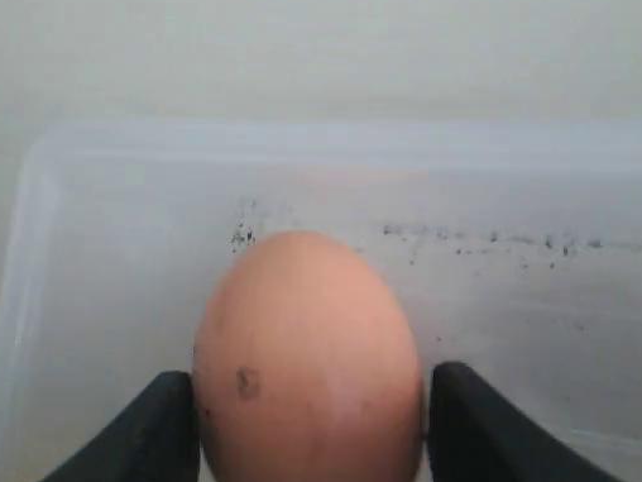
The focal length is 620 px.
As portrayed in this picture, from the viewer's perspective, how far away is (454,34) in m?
0.144

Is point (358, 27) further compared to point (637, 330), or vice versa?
point (358, 27)

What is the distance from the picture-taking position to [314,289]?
0.346 ft

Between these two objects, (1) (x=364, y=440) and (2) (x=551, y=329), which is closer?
(1) (x=364, y=440)

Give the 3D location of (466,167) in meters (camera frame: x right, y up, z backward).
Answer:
(0.032, 0.016, -0.138)

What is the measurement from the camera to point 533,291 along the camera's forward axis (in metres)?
0.128

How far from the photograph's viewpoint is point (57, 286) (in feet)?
0.568

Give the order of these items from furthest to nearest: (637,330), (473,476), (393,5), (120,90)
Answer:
(120,90) > (393,5) > (637,330) > (473,476)

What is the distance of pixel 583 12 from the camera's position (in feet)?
0.445

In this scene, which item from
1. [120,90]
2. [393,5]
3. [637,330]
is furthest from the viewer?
[120,90]

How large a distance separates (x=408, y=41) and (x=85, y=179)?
9.6cm

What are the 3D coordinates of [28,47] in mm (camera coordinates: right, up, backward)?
(-89, 59, -189)

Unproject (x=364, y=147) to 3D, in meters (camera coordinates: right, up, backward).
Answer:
(0.010, 0.022, -0.147)

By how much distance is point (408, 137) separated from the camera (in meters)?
0.144

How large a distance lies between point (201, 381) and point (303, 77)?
8.2 cm

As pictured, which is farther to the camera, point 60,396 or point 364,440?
point 60,396

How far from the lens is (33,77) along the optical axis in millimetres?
186

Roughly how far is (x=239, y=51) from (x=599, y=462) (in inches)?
4.93

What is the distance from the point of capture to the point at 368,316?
105 mm

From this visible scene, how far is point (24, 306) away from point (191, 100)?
0.076m

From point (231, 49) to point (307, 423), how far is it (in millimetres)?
105

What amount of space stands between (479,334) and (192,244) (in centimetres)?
7.4

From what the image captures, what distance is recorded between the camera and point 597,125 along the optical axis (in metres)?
0.131
